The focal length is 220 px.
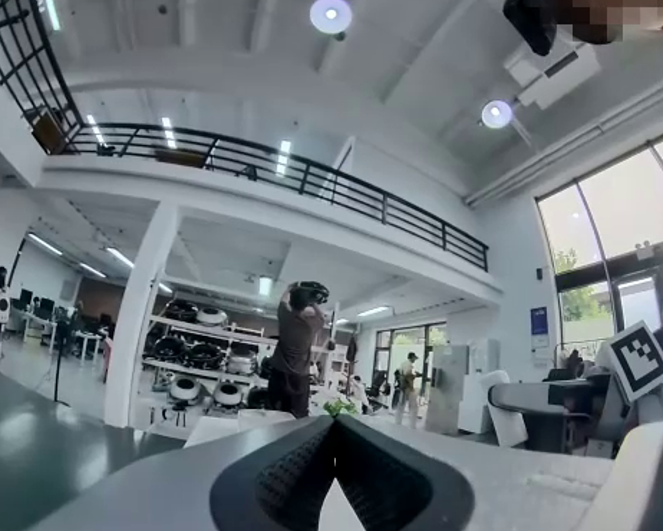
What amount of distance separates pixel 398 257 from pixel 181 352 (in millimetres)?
2803

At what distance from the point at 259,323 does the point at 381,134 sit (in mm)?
6086

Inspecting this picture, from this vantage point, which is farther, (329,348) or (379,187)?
(379,187)

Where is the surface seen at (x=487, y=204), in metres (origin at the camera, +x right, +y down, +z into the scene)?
(3.545, -1.525, 4.390)

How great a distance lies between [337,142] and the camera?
5355 millimetres

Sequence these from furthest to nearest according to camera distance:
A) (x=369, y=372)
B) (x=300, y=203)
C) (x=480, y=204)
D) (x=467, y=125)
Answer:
(x=369, y=372), (x=480, y=204), (x=467, y=125), (x=300, y=203)

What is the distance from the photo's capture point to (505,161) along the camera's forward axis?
3975mm

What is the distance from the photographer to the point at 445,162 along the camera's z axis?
4.401 meters

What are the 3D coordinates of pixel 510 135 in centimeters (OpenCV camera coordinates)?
(377.4, -298.5, 367.2)

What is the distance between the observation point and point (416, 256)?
116.94 inches

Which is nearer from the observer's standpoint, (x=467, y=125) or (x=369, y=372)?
(x=467, y=125)

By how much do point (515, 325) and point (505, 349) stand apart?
18.79 inches

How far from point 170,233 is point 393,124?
4463 mm

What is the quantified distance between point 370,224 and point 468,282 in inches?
78.21

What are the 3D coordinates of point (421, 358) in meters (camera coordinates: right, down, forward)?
(2.349, 2.354, 5.021)

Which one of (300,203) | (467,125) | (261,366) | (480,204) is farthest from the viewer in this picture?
(480,204)

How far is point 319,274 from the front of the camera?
381.9 centimetres

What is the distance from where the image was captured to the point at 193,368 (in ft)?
5.545

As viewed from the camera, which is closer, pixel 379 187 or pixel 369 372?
pixel 379 187

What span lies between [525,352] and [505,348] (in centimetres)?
39.4

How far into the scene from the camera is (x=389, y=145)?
397.0cm

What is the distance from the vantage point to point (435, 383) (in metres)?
3.803

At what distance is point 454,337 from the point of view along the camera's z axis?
4196 millimetres
